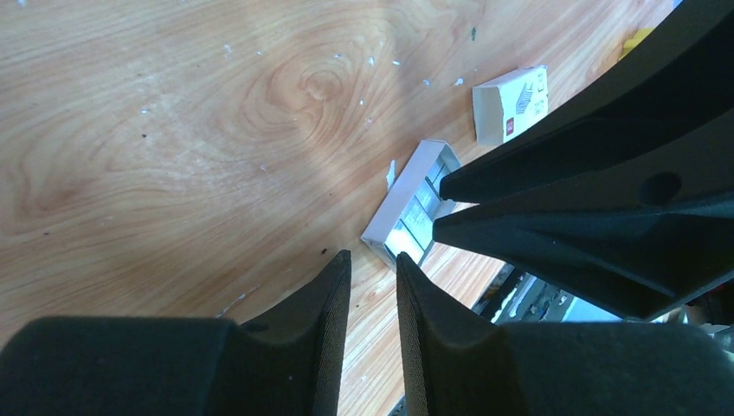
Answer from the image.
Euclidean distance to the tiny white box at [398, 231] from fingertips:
0.6 inches
